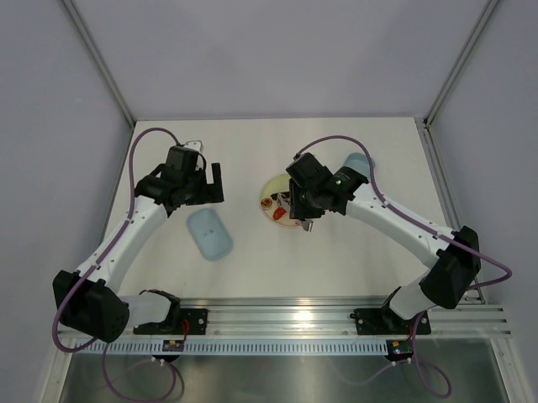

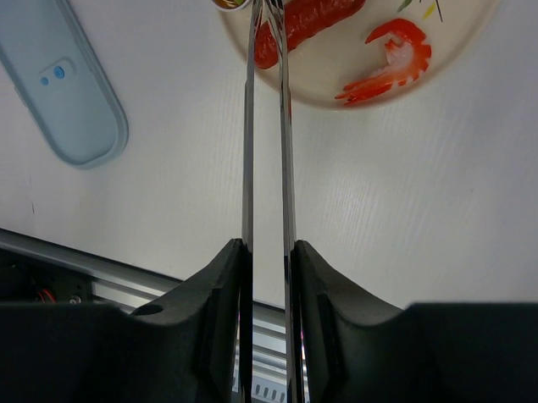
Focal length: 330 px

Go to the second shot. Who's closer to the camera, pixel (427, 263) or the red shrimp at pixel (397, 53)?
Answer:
the red shrimp at pixel (397, 53)
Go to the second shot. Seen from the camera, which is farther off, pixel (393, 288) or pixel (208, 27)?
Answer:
pixel (393, 288)
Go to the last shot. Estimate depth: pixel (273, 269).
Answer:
13.8 inches
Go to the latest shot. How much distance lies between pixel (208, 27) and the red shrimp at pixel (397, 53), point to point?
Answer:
6.1 inches
